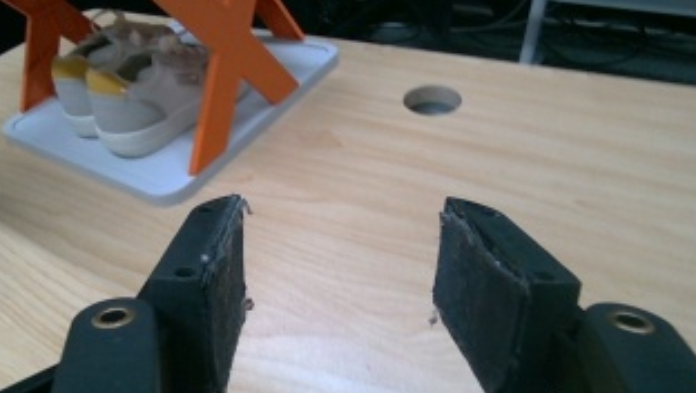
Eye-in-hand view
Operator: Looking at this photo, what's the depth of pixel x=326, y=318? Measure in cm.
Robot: 27.4cm
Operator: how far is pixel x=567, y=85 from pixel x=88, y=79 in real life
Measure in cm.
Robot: 39.4cm
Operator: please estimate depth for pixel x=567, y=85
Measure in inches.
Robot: 17.3in
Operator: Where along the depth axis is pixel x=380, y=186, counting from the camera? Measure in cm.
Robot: 35.5cm
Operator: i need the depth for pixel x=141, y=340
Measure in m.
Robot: 0.061m
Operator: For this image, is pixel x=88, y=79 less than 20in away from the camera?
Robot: yes
